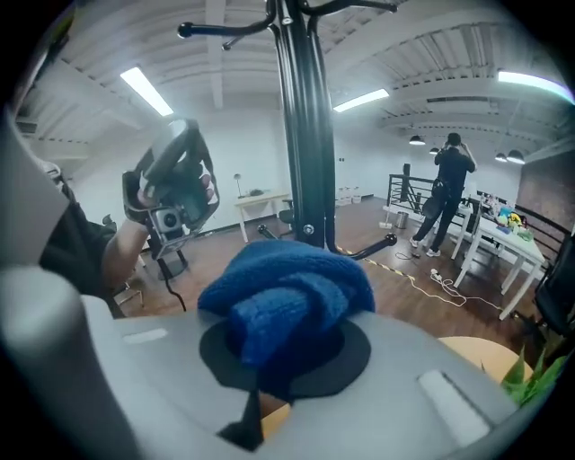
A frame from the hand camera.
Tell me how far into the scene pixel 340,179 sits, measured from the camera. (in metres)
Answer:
3.846 metres.
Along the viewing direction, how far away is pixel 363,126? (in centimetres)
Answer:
337.7 centimetres.
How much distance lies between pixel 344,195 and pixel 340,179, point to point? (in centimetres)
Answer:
53.1 centimetres.
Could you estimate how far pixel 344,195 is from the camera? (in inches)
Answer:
160.1 inches.
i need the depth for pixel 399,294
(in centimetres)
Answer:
118.5 centimetres.
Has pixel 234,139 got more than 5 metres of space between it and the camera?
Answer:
No.
